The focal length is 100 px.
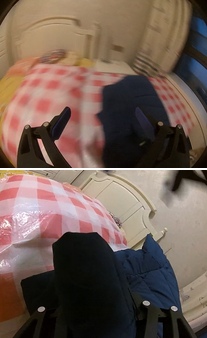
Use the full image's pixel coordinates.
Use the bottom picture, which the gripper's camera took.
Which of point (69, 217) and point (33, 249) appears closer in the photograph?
point (33, 249)

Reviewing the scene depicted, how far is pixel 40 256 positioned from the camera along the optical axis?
5.54 inches

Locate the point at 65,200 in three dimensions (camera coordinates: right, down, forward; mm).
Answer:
(-109, -157, 241)

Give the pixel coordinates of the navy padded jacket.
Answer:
(147, 270)

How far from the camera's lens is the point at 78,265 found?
77 millimetres

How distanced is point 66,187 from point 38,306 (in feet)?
1.386

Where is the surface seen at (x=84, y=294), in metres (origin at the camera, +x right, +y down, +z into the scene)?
(-0.014, 0.030, 0.066)

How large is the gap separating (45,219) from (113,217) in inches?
34.50

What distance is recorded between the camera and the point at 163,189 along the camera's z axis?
37.43 inches

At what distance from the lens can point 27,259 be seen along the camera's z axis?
0.118 metres

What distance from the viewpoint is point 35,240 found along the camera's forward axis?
14.0cm

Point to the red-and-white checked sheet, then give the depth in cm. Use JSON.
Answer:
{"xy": [26, 208], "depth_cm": 13.8}

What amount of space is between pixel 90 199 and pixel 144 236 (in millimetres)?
850

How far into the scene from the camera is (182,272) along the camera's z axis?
933mm

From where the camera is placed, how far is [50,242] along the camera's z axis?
168 mm

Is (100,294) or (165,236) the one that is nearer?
(100,294)

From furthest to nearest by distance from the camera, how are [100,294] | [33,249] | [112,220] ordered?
[112,220]
[33,249]
[100,294]

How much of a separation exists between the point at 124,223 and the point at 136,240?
0.273 m

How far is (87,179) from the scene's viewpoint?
4.611 feet
